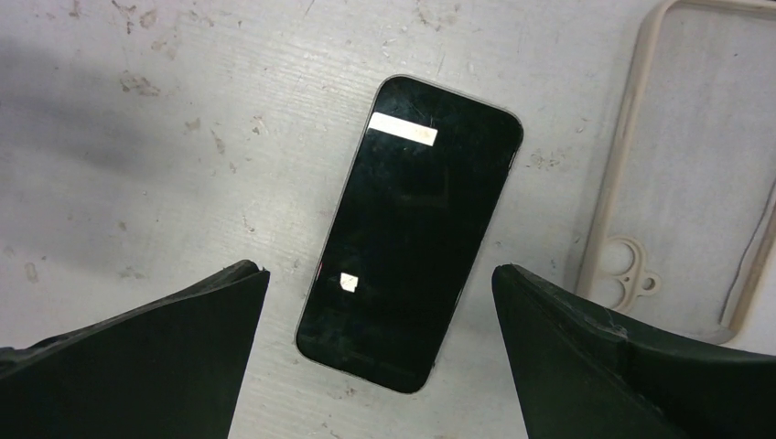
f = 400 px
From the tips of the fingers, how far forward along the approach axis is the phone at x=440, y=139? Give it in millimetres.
63
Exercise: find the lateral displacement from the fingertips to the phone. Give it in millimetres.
29 to the right
